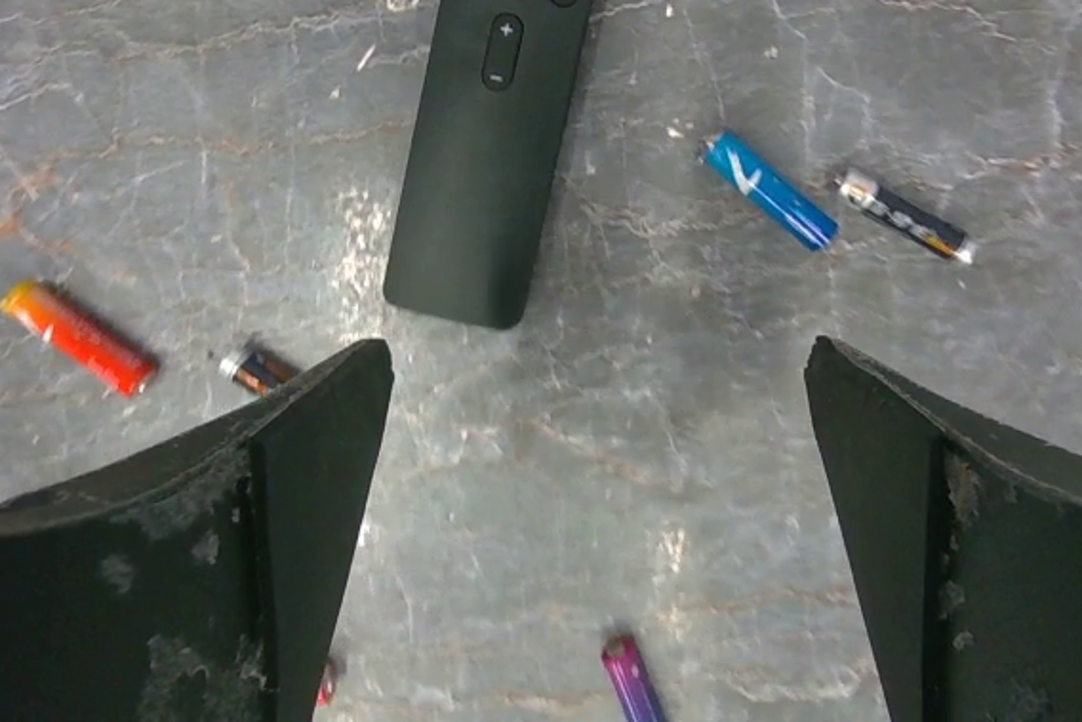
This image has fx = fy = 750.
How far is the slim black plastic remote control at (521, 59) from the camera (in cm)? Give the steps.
Real span ≈ 3.7 cm
Edge pixels: (433, 42), (575, 71)
Span in the image = √((575 − 433)² + (71 − 42)²) = 145 px
Distance = focal length × real span ÷ span in the image = 750 × 3.7 ÷ 145 = 19.1 cm
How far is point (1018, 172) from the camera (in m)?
0.21
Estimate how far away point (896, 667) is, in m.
0.11
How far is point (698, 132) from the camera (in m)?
0.21
